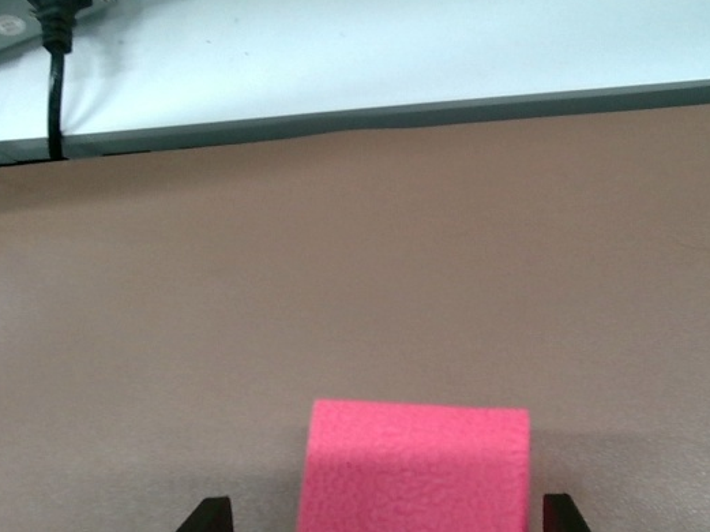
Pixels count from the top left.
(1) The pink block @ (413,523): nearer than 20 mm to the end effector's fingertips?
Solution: no
